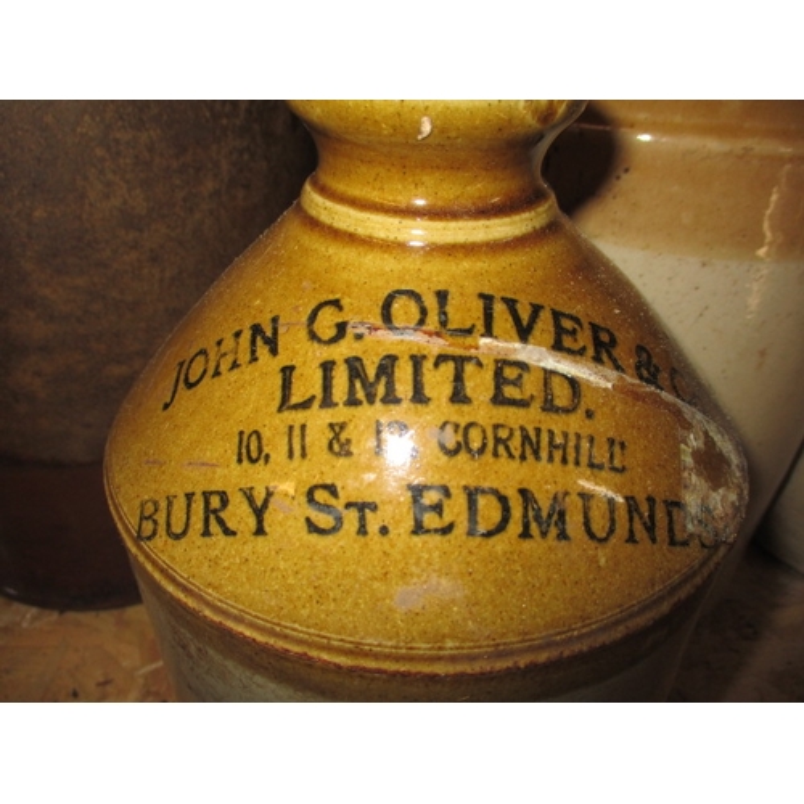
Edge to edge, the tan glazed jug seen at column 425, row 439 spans 7.5 inches.
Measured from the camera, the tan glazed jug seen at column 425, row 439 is 15.3 inches away.
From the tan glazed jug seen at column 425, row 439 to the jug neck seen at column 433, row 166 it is 3.3 inches.
